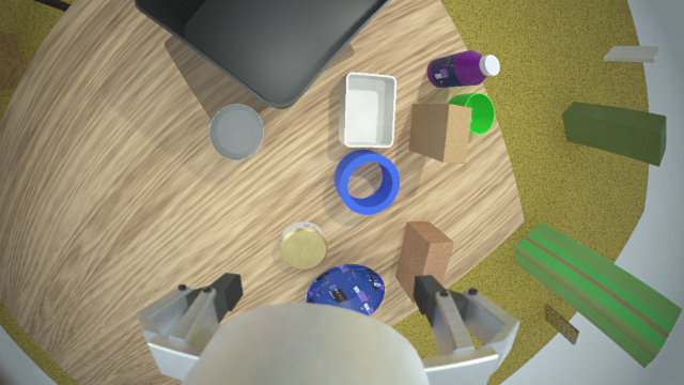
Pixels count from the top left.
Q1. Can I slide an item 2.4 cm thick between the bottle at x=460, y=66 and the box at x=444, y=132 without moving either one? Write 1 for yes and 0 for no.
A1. 1

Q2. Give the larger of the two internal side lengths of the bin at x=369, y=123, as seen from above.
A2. Roughly 10.9 cm.

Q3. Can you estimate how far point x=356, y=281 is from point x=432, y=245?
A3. Roughly 18.5 cm.

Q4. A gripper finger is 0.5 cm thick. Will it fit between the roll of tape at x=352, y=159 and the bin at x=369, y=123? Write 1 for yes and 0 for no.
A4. 1

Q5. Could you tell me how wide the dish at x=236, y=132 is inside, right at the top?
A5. Roughly 8.7 cm.

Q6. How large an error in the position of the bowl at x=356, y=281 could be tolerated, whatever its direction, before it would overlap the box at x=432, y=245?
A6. Roughly 4.1 cm.

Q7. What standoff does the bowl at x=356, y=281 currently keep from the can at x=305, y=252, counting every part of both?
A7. Roughly 1.6 cm.

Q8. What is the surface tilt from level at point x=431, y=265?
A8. Roughly 1°.

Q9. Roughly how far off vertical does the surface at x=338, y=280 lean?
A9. Roughly 90°.

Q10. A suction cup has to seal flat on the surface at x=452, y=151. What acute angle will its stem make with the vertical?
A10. Roughly 0°.

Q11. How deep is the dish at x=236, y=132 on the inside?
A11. Roughly 1.2 cm.

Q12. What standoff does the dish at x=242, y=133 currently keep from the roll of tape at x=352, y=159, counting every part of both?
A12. Roughly 13.3 cm.

